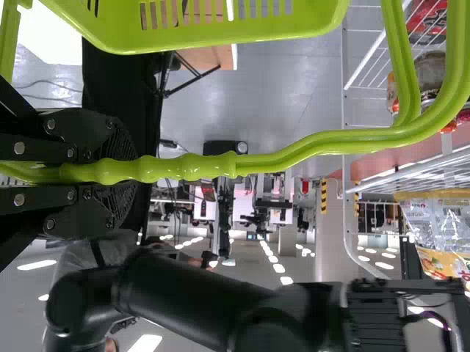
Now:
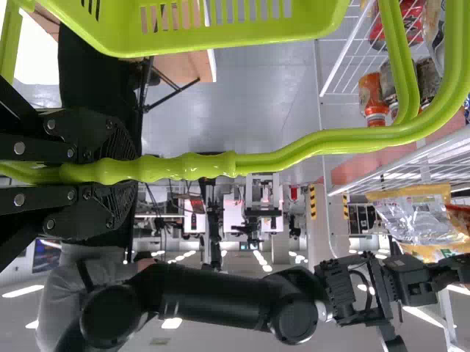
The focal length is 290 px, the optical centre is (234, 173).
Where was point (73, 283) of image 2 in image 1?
[85, 261]
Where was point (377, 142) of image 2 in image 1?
moved
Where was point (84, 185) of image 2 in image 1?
on the gripper
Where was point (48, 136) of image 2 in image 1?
on the gripper
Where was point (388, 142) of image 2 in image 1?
moved
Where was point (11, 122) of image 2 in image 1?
on the gripper
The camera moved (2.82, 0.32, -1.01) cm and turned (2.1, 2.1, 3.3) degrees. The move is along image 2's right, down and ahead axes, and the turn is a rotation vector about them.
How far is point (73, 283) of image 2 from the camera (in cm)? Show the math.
In image 1: (85, 261)
Lens distortion: small
Corrected for the turn = (85, 261) rotated by (-2.1, -2.1, -3.3) degrees = (75, 284)
Shift in x = 75 - 73 = 2 px, too small to triangulate
Depth by eye ≈ 112.4 cm
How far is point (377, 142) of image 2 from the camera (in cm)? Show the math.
In image 1: it moved, so can't triangulate
Depth by eye ≈ 17.7 cm
